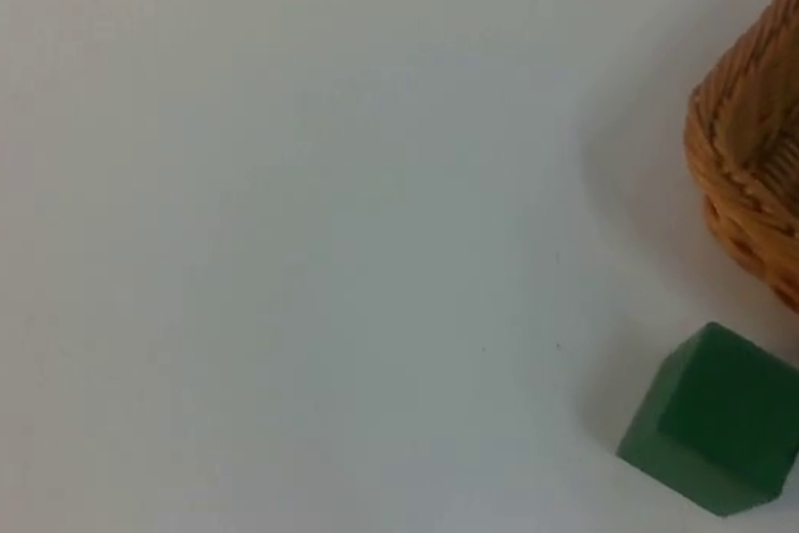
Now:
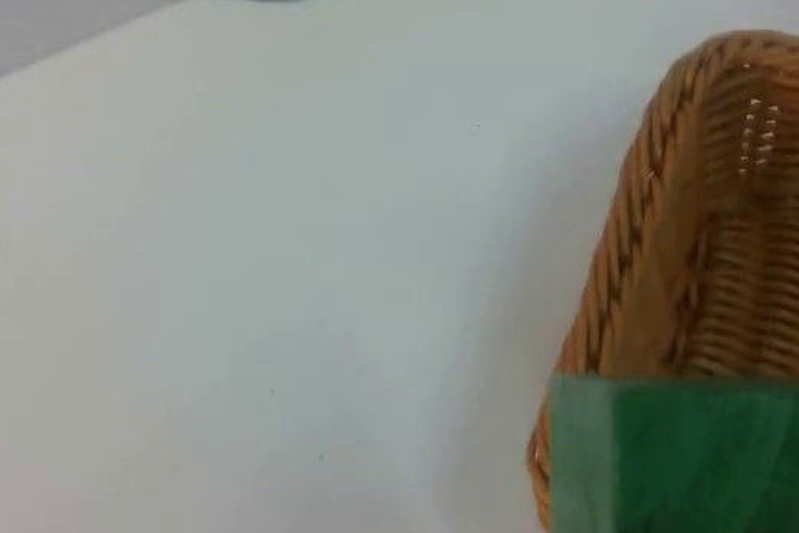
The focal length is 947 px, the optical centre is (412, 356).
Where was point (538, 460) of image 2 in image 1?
[698, 101]
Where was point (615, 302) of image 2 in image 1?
[786, 26]
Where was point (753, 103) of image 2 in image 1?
out of view
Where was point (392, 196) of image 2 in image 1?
out of view
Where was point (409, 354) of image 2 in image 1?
[593, 48]
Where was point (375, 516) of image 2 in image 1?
[533, 147]
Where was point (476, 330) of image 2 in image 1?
[648, 50]
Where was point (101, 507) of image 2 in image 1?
[335, 67]
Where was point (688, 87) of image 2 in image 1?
out of view
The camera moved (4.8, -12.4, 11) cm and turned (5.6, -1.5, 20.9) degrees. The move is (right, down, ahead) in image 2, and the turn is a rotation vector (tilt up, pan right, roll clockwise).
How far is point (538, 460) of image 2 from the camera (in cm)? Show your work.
Same point in image 1: (698, 101)
Lens distortion: small
Without the rotation = (698, 101) rotated by (-5.6, 1.5, -20.9) degrees = (625, 107)
Shift in y = 107 - 460 = -353 px
Pixels from centre = 107 - 356 = -249 px
Depth = (focal length × move down - pixels from centre × move ahead) / shift = (947 × (-12.4) - (-249) × 11) / (-353) = (-11742.8 - (-2739)) / (-353) = -9003.8 / (-353) = 25.5 cm
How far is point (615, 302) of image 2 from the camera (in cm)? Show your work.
Same point in image 1: (786, 26)
Lens distortion: small
Without the rotation = (786, 26) rotated by (-5.6, 1.5, -20.9) degrees = (678, 11)
Shift in y = 11 - 302 = -291 px
Pixels from centre = 11 - 356 = -345 px
Depth = (focal length × move down - pixels from centre × move ahead) / shift = (947 × (-12.4) - (-345) × 11) / (-291) = (-11742.8 - (-3795)) / (-291) = -7947.8 / (-291) = 27.3 cm
